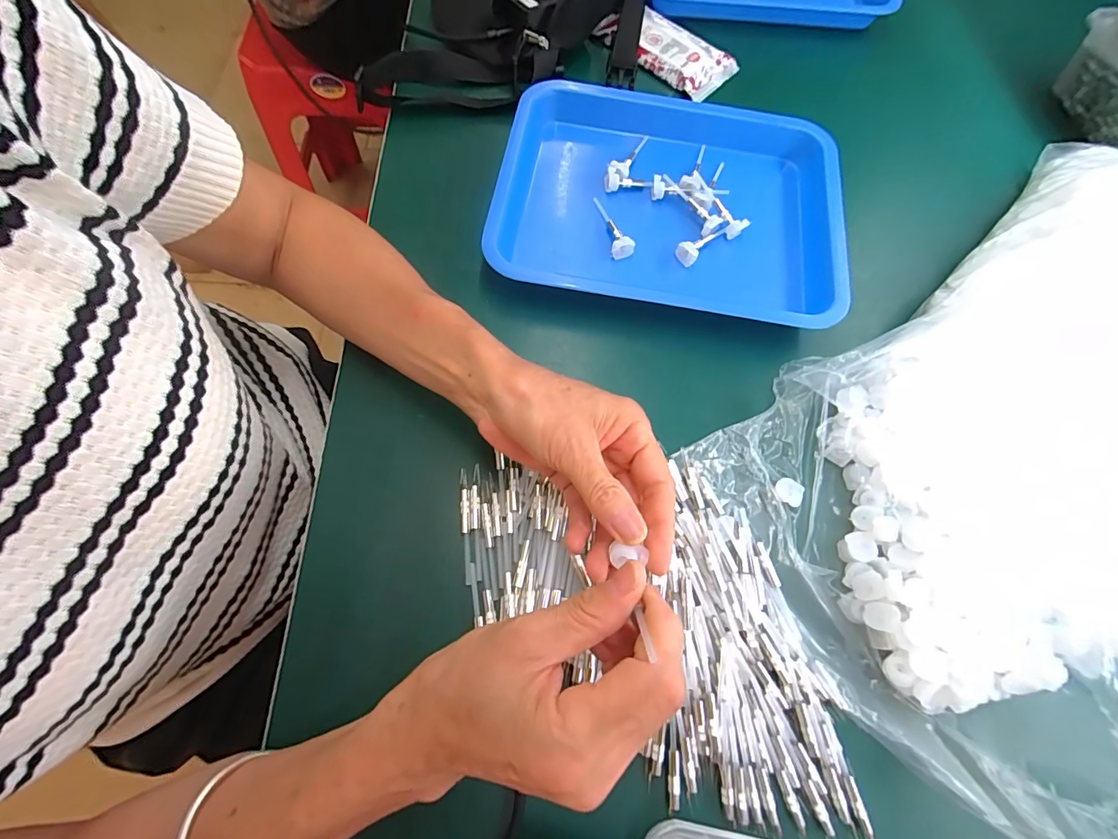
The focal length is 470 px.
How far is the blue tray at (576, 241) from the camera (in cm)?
41.1
